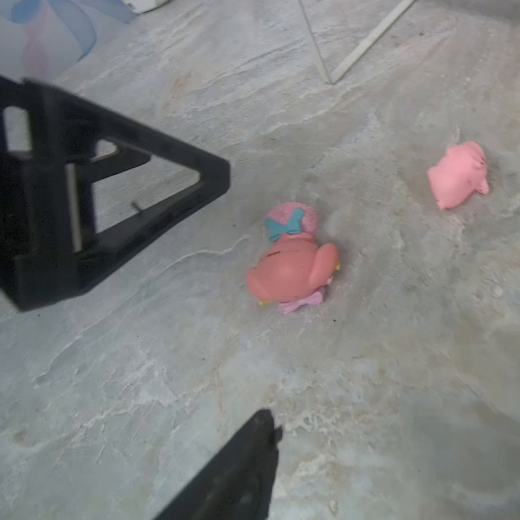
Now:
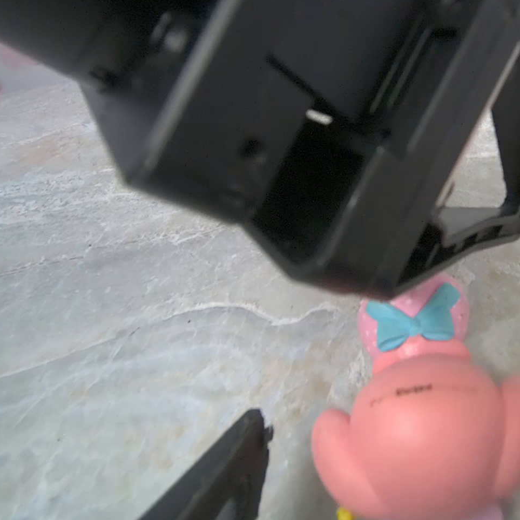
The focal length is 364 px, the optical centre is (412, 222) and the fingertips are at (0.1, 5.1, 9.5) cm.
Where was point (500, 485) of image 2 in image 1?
[311, 283]
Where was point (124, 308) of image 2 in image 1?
[136, 275]
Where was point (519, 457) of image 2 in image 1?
[320, 272]
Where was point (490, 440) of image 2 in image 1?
[305, 268]
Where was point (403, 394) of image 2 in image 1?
[269, 256]
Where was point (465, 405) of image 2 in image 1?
[293, 254]
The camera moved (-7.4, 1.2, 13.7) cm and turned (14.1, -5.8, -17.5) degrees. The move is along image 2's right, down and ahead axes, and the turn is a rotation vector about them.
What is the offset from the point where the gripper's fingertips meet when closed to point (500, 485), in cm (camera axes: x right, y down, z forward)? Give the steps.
Same point in image 1: (311, 283)
Lens distortion: small
With the camera's turn undone = (311, 283) rotated by (-14.1, 5.8, 17.5) degrees = (316, 347)
Parallax in x = 316 - 500 = -184 px
Pixels from centre = 316 - 412 = -96 px
Depth = (focal length * move right - pixels from centre * move ahead) / parallax = (364 * (-7.4) - (-96) * 13.7) / (-184) = (-2693.6 - (-1315.2)) / (-184) = -1378.4 / (-184) = 7.5 cm
Right of the camera: about 1.8 cm
Down from the camera: about 5.0 cm
Offset = (right, down, depth) - fingertips = (1.8, 5.0, 7.5) - (0.1, 5.1, 9.5) = (1.7, -0.1, -2.0) cm
Between the fingers? yes
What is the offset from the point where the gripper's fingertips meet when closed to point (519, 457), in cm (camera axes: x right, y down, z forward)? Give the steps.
Same point in image 1: (320, 272)
Lens distortion: small
With the camera's turn undone = (320, 272) rotated by (-14.1, 5.8, 17.5) degrees = (329, 338)
Parallax in x = 329 - 519 = -190 px
Pixels from centre = 329 - 412 = -83 px
Depth = (focal length * move right - pixels from centre * move ahead) / parallax = (364 * (-7.4) - (-83) * 13.7) / (-190) = (-2693.6 - (-1137.1)) / (-190) = -1556.5 / (-190) = 8.2 cm
Right of the camera: about 2.4 cm
Down from the camera: about 4.9 cm
Offset = (right, down, depth) - fingertips = (2.4, 4.9, 8.2) - (0.1, 5.1, 9.5) = (2.3, -0.2, -1.3) cm
Between the fingers? maybe
